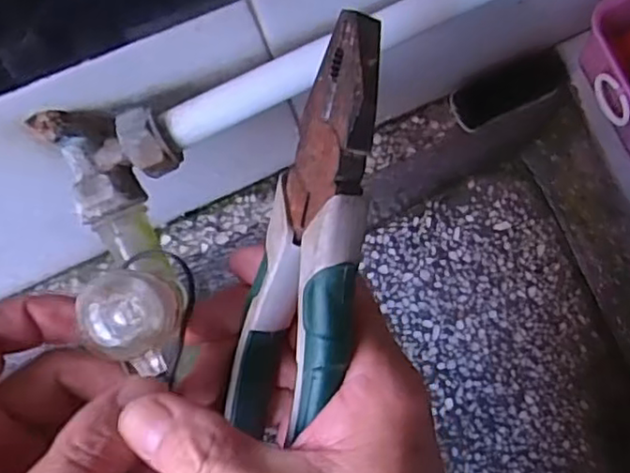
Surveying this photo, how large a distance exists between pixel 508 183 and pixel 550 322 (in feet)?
0.51

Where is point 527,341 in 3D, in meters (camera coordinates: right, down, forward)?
(0.222, 0.110, 0.624)

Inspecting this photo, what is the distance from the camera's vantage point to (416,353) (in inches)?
25.18

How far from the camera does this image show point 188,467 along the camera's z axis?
20.2 cm

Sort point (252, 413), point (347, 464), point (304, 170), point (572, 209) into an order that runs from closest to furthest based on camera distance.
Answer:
point (347, 464) < point (304, 170) < point (252, 413) < point (572, 209)

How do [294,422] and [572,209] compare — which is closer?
[294,422]

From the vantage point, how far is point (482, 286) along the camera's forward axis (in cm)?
63.5

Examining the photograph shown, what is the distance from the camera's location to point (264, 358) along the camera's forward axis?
0.798 feet

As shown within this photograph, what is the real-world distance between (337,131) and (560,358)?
50.6 centimetres

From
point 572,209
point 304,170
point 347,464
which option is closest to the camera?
point 347,464

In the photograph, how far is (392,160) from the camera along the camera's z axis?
45.1 centimetres

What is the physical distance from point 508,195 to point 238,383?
471mm

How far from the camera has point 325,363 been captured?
8.35 inches

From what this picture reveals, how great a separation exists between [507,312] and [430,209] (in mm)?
135

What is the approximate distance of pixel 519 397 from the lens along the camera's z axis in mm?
618

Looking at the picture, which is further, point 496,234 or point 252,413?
point 496,234

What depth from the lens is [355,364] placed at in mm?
215

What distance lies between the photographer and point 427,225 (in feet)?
2.13

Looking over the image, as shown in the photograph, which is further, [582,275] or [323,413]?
[582,275]

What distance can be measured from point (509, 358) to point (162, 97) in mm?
473

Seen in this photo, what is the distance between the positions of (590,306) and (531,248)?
88 mm

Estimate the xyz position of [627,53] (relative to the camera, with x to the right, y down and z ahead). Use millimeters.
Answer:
(219, -130, 410)

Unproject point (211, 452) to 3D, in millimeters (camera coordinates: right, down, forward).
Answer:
(-30, 66, 202)
